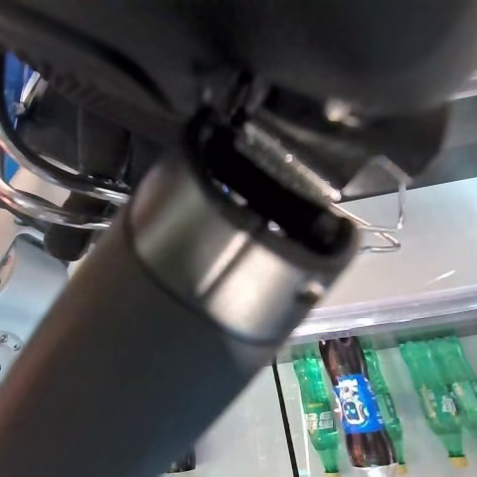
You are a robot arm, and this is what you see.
Q: If a person carried the green drink to the bottle, would they be moving it farther from the camera or closer to the camera?
a) closer b) farther
A: a) closer
Q: Should the blue label be moved right or left so that it lands in the horizontal middle of the photo?
a) left b) right
A: a) left
Q: Up or down in the image: which way must the bottle move to reach the green drink?
a) up b) down
A: a) up
Q: Is the gripper opening of 100 mm too narrow to fit around the blue label?
a) Yes b) No
A: b) No
Q: Does moving the blue label to where the green drink is mean moving it farther from the camera or closer to the camera?
a) closer b) farther
A: b) farther
